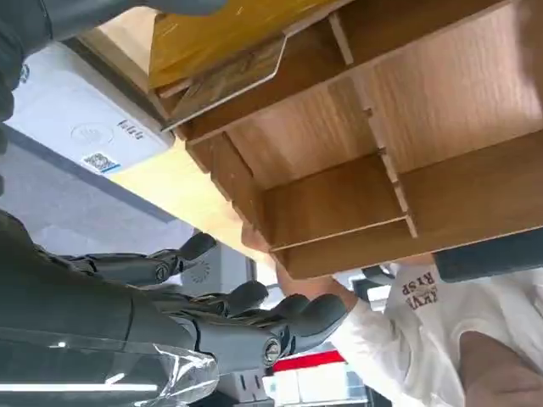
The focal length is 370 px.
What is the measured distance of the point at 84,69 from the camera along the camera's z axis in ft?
0.765

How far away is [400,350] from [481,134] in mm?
613

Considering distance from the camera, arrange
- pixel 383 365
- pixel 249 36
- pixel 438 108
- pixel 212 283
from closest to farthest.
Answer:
pixel 249 36 < pixel 438 108 < pixel 383 365 < pixel 212 283

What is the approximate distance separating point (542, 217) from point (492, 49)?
106mm

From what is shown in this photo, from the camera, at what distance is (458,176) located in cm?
26.4

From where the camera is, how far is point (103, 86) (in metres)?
0.245

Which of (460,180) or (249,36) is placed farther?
(460,180)

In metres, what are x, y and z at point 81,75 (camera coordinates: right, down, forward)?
(-0.125, -0.084, 0.233)

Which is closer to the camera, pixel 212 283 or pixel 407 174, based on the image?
pixel 407 174

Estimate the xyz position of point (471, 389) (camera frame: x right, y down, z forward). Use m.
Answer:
(0.357, 0.334, 0.670)

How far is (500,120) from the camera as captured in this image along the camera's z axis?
250 millimetres

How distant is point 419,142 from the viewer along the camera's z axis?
264mm

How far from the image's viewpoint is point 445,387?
2.380 ft

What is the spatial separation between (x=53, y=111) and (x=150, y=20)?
9.5 cm

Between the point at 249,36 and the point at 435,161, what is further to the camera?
the point at 435,161

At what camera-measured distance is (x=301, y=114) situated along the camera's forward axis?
0.255 meters

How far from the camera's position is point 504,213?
0.795ft

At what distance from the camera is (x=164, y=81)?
19.9cm

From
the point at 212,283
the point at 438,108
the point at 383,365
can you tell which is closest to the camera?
the point at 438,108

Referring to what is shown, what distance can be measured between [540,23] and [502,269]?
273 millimetres

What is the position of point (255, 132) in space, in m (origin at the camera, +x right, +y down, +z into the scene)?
(-0.012, -0.051, 0.267)

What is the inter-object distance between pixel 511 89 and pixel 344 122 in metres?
0.102

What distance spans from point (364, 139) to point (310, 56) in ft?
0.280
